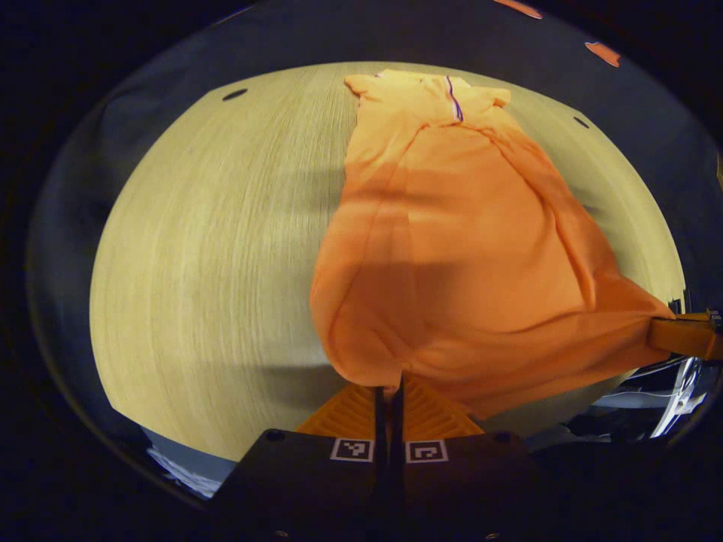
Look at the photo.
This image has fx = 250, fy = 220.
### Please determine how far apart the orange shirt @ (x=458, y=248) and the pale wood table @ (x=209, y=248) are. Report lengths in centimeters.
22.2

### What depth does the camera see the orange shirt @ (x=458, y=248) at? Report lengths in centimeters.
17.7

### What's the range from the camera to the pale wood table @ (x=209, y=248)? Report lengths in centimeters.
19.6

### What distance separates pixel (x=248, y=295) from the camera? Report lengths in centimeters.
17.9

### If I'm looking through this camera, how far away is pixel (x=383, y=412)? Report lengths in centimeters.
9.3

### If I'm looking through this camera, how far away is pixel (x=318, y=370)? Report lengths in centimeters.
15.7

